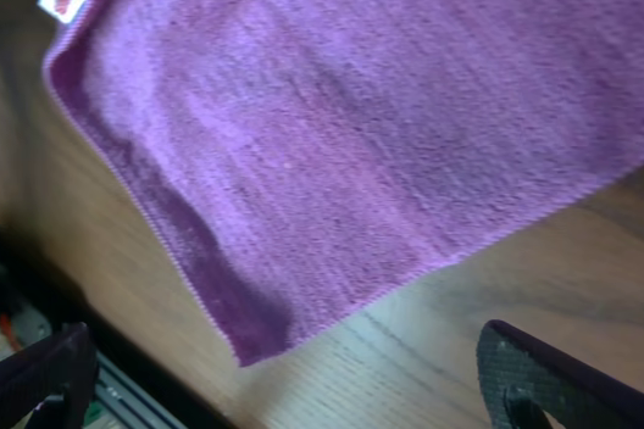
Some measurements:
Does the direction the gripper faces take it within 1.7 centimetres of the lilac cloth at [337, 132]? Nope.
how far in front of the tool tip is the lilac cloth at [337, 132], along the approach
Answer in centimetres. Approximately 9.4 centimetres.
